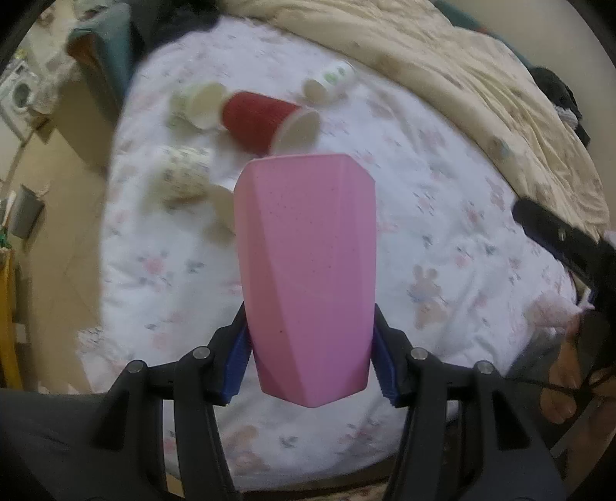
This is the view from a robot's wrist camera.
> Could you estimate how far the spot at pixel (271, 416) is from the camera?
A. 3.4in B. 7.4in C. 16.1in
B
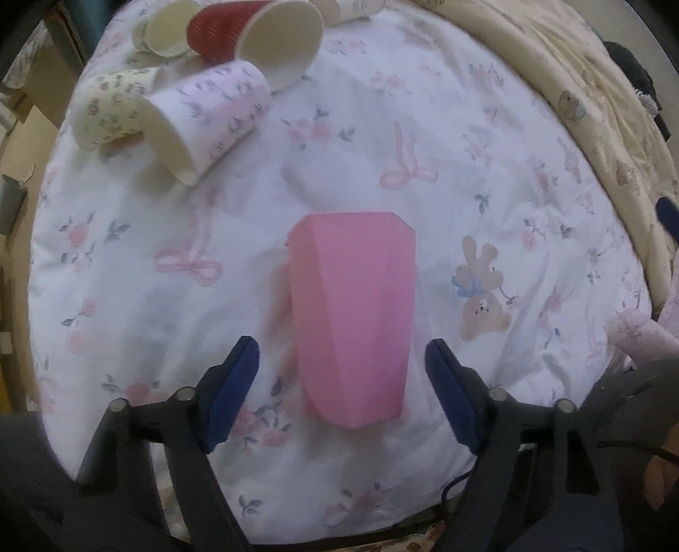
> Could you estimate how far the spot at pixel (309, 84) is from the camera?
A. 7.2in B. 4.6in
A
